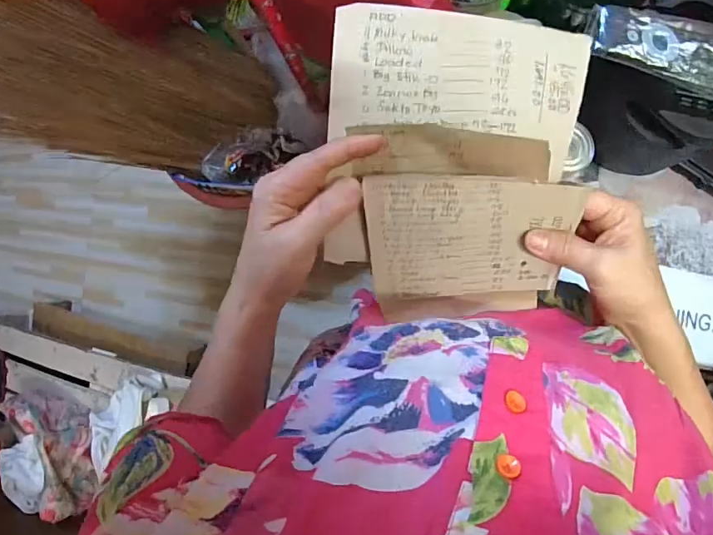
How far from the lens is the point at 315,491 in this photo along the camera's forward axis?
20.9 cm

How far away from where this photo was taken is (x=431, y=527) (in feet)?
0.65

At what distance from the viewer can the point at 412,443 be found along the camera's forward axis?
235mm

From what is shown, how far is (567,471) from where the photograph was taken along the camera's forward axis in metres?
0.22

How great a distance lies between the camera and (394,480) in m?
0.22

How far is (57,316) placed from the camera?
1253mm

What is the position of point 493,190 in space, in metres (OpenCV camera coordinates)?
(0.083, -0.047, 0.301)

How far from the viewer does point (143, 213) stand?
54.79 inches

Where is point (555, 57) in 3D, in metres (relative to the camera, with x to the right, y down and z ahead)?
(0.119, -0.128, 0.274)

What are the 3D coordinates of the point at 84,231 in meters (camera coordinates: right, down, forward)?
(-0.758, -0.106, 1.278)

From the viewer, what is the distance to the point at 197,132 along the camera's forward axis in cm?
82.9

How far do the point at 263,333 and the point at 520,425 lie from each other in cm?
18.9

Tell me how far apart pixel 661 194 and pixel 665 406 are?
14.28 inches

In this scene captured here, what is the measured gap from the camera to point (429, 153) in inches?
12.10

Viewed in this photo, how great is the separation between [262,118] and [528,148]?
72.2 cm

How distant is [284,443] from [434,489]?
0.08 metres
